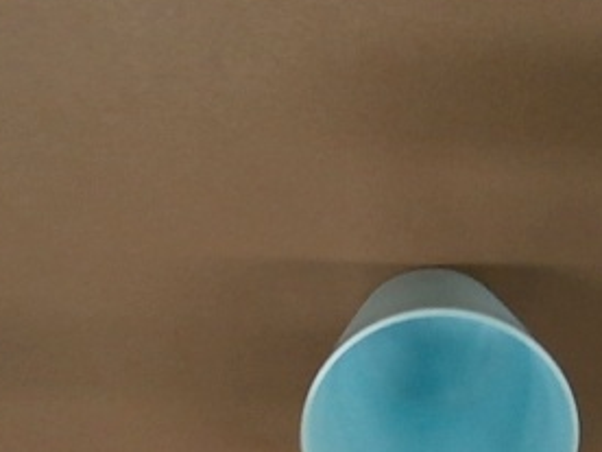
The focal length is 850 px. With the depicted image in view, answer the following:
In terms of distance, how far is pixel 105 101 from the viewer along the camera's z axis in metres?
0.298

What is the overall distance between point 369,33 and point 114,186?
0.102 metres

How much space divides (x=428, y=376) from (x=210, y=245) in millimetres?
92

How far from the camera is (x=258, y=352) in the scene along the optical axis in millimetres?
311

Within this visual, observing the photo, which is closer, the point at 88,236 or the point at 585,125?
the point at 585,125

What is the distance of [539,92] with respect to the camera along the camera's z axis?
282 mm

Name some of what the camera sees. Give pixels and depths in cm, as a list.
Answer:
- cup (439, 446): 28.8 cm

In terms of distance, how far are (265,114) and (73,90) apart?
0.215ft

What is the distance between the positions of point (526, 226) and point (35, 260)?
0.176 m

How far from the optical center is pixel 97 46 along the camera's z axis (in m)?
0.295

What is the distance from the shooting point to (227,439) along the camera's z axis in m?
0.319

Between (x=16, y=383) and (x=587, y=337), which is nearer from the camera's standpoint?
(x=587, y=337)

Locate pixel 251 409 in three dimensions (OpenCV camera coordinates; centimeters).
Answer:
(-1.8, 6.9, 31.6)

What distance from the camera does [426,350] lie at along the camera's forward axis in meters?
0.303

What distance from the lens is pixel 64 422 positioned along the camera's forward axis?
12.76 inches

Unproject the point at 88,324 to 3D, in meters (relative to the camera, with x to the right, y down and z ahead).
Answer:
(-0.078, 0.037, 0.315)

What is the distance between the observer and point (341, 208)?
0.297 metres
